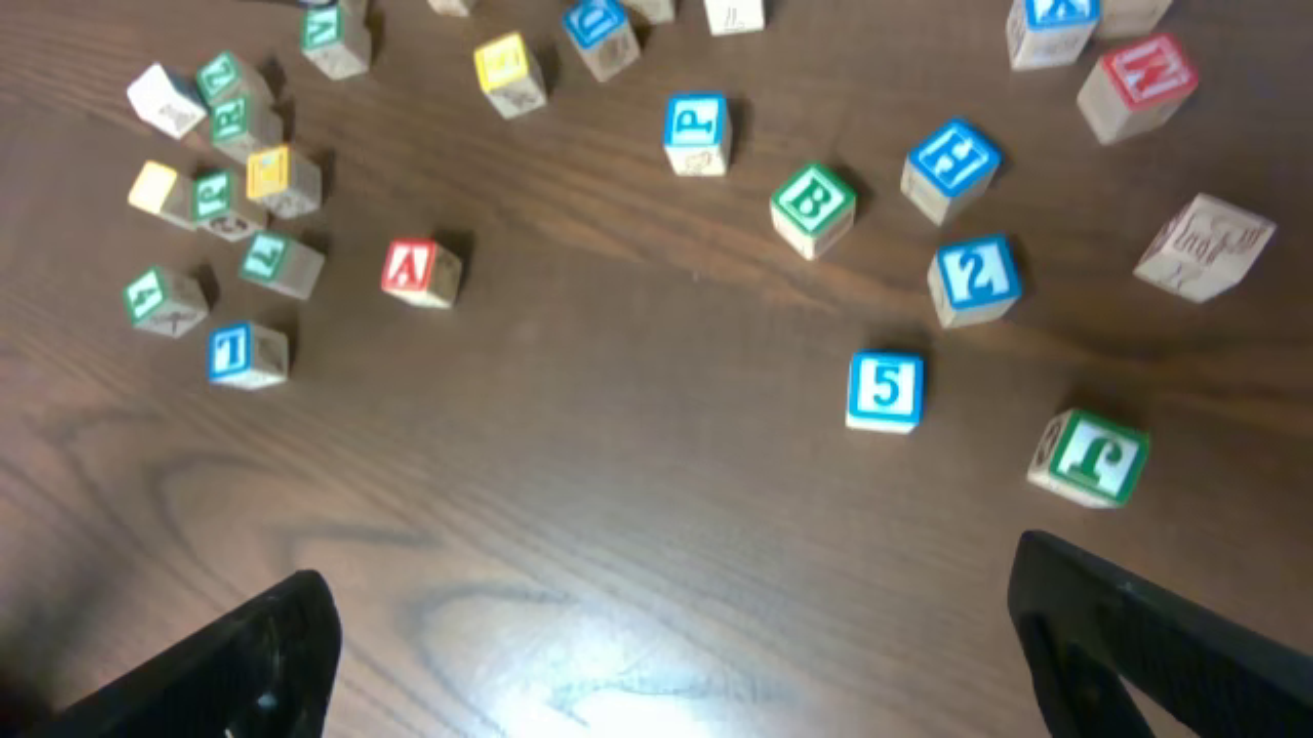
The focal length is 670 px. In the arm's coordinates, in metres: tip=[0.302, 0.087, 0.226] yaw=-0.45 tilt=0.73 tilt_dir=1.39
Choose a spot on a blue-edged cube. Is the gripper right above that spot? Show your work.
Blue-edged cube: at (887, 376)
Spot straight below the gripper: (766, 568)
Offset right in the picture: about 0.057 m
Offset up in the picture: about 0.082 m
Picture right, in the arm's axes = (cos(yaw), sin(yaw)) = (cos(-0.45), sin(-0.45)) = (0.900, -0.435)
Picture up, in the arm's axes = (-sin(yaw), cos(yaw)) = (0.435, 0.900)
Move = offset right * picture right + offset up * picture up = 0.057 * (0.900, -0.435) + 0.082 * (0.435, 0.900) = (0.087, 0.049) m
Goal = tip + move = (0.302, 0.087) + (0.087, 0.049) = (0.389, 0.136) m
Distance to move = sqrt(0.087^2 + 0.049^2) = 0.100 m
Lined up (within 0.02 m)? 0.100 >= 0.02, so no
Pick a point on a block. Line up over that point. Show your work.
Block: at (1205, 249)
Spot straight below the gripper: (766, 568)
Offset right in the picture: about 0.185 m
Offset up in the picture: about 0.128 m
Picture right, in the arm's axes = (cos(yaw), sin(yaw)) = (cos(-0.45), sin(-0.45)) = (0.900, -0.435)
Picture up, in the arm's axes = (-sin(yaw), cos(yaw)) = (0.435, 0.900)
Move = offset right * picture right + offset up * picture up = 0.185 * (0.900, -0.435) + 0.128 * (0.435, 0.900) = (0.222, 0.035) m
Goal = tip + move = (0.302, 0.087) + (0.222, 0.035) = (0.524, 0.122) m
Distance to move = sqrt(0.222^2 + 0.035^2) = 0.225 m
Lined up before moving (within 0.02 m)? 0.225 >= 0.02, so no
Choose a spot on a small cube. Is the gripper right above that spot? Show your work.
Small cube: at (1141, 83)
Spot straight below the gripper: (766, 568)
Offset right in the picture: about 0.174 m
Offset up in the picture: about 0.208 m
Picture right, in the arm's axes = (cos(yaw), sin(yaw)) = (cos(-0.45), sin(-0.45)) = (0.900, -0.435)
Picture up, in the arm's axes = (-sin(yaw), cos(yaw)) = (0.435, 0.900)
Move = offset right * picture right + offset up * picture up = 0.174 * (0.900, -0.435) + 0.208 * (0.435, 0.900) = (0.247, 0.112) m
Goal = tip + move = (0.302, 0.087) + (0.247, 0.112) = (0.549, 0.199) m
Distance to move = sqrt(0.247^2 + 0.112^2) = 0.271 m
Lined up (within 0.02 m)? 0.271 >= 0.02, so no
